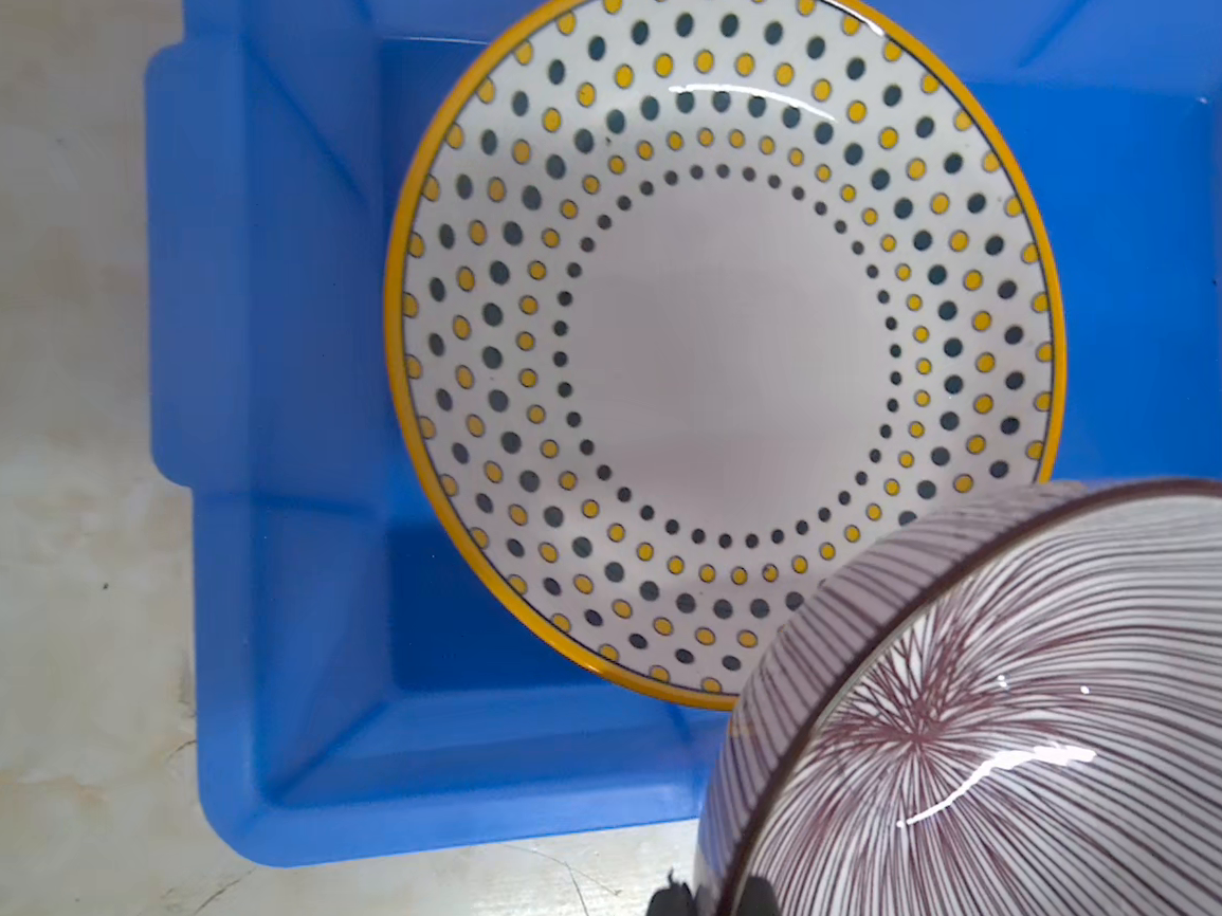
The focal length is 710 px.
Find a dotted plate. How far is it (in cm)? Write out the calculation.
Location: (718, 326)
Edge pixels: (433, 504), (979, 107)
Size in pixels = sqrt((979 - 433)**2 + (504 - 107)**2) = 675 px
Real size ~ 20.3 cm
Depth = focal length * real size / size in pixels = 710 * 20.3 / 675 = 21.4 cm
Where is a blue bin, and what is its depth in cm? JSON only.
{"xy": [258, 363], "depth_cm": 15.8}
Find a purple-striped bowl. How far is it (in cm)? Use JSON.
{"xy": [1046, 802], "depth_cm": 14.4}
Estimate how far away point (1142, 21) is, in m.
0.256
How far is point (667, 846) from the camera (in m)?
0.265
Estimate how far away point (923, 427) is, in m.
0.247
